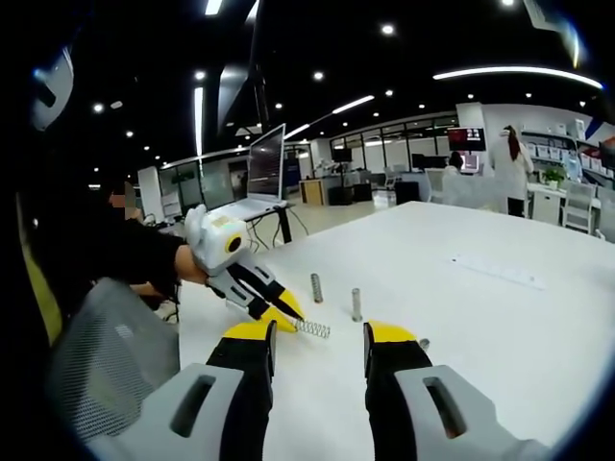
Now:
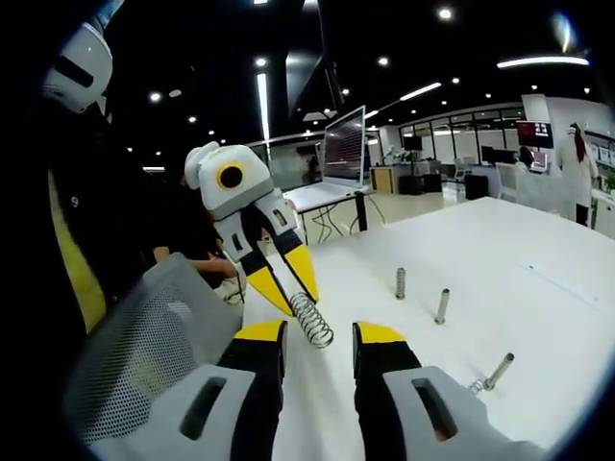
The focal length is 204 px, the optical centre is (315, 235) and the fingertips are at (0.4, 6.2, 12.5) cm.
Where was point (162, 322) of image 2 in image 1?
[110, 340]
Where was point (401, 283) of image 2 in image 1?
[316, 288]
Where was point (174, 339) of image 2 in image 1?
[122, 355]
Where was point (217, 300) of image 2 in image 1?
[158, 320]
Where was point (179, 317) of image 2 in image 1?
[122, 337]
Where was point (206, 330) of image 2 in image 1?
[149, 348]
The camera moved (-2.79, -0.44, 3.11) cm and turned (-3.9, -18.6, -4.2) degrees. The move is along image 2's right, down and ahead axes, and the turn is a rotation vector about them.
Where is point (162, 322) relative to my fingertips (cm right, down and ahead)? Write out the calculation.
Match in image 1: (110, 340)
Lens distortion: too large to triangulate
Estimated depth ≈ 18.9 cm
Right of the camera ≈ -19.7 cm
Down from the camera ≈ 11.2 cm
From the fingertips = (right, down, depth) - fingertips = (-19.7, 11.2, 18.9) - (0.4, 6.2, 12.5) = (-20.1, 5.0, 6.4) cm
Between the fingers? no
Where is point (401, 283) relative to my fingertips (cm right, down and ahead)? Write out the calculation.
Match in image 1: (316, 288)
Lens distortion: too large to triangulate
Estimated depth ≈ 30.7 cm
Right of the camera ≈ 14.0 cm
Down from the camera ≈ 8.0 cm
From the fingertips = (right, down, depth) - fingertips = (14.0, 8.0, 30.7) - (0.4, 6.2, 12.5) = (13.6, 1.8, 18.2) cm
Between the fingers? no
